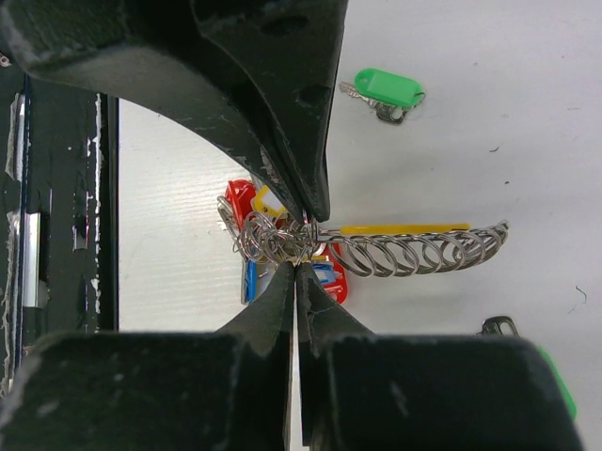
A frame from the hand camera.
**Question:** Report the depth value at the spot at (342, 101). Tell me briefly.
**Answer:** 0.262 m, roughly.

**Question:** Please report the distance between the lens and the spot at (564, 331). Tell me briefly.
**Answer:** The spot at (564, 331) sits about 0.223 m away.

**Question:** What is the distance between the camera and the spot at (252, 323)? Tell me briefly.
**Answer:** Estimated at 0.084 m.

**Question:** quick check: the spot at (41, 45) or the spot at (434, 66) closer to cam? Tell me briefly.
**Answer:** The spot at (41, 45), it seems.

**Question:** how far is the spot at (293, 414) from the spot at (434, 66) in real life
Tell me briefly.
**Answer:** Close to 0.256 m.

**Question:** What's the distance from my viewpoint to the spot at (293, 414)? Tell me briefly.
**Answer:** Roughly 0.233 m from the viewpoint.

